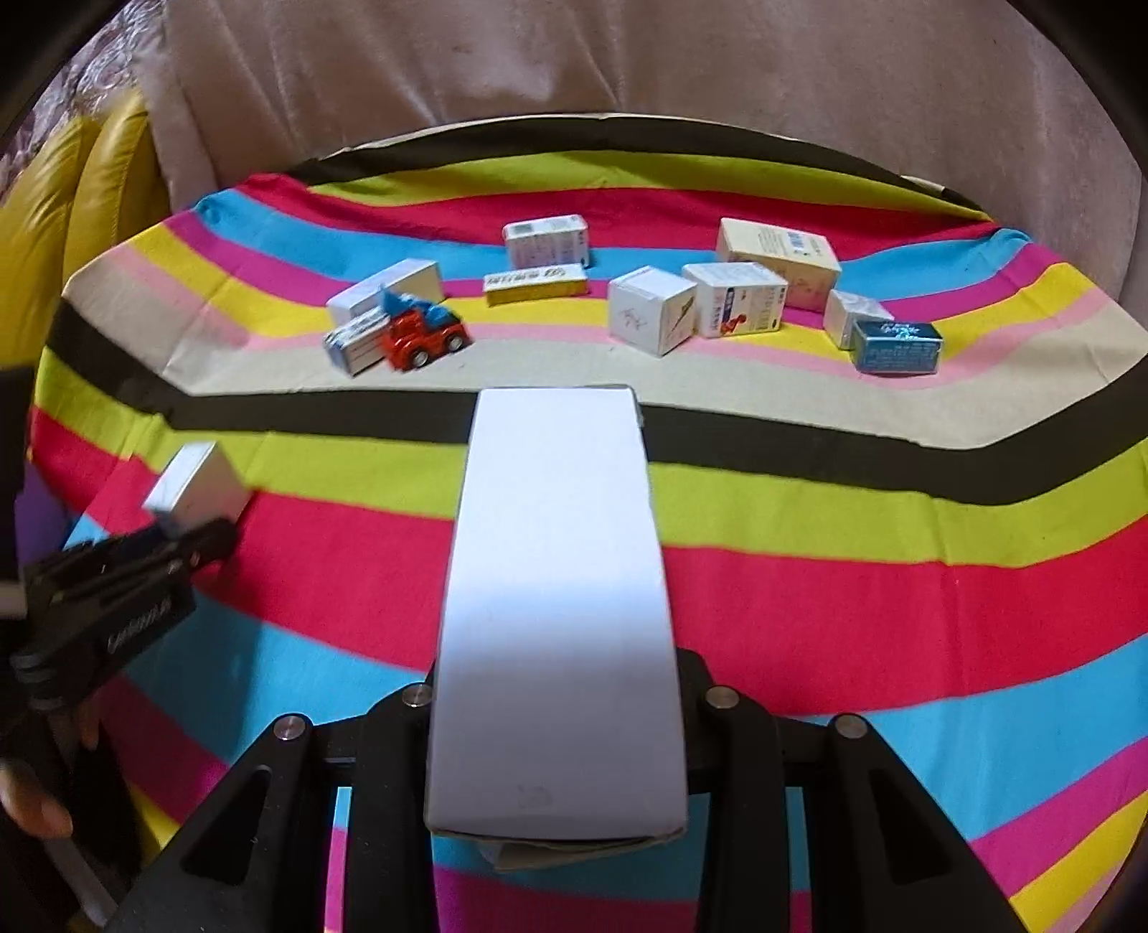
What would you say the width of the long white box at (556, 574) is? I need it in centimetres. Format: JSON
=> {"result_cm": 4.0}
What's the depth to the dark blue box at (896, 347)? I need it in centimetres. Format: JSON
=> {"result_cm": 22.8}
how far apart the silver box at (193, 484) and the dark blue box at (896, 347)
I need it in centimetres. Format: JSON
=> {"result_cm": 41.8}
